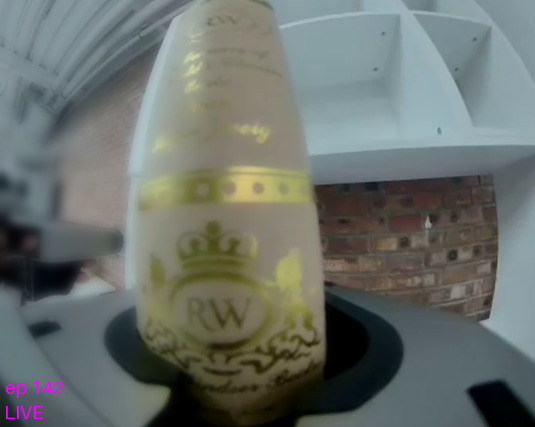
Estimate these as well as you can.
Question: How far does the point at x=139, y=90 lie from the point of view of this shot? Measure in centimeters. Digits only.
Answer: 89.7

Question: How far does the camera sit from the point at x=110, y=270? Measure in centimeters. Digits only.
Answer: 85.1

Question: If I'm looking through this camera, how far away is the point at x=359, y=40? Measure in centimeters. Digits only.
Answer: 30.3

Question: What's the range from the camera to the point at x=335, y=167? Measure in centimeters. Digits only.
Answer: 33.3

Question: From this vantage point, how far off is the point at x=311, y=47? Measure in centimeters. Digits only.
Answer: 34.1

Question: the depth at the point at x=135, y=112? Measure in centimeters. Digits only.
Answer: 87.8

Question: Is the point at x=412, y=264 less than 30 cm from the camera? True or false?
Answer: false

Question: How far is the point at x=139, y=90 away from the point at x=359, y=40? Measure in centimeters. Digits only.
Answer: 132.6

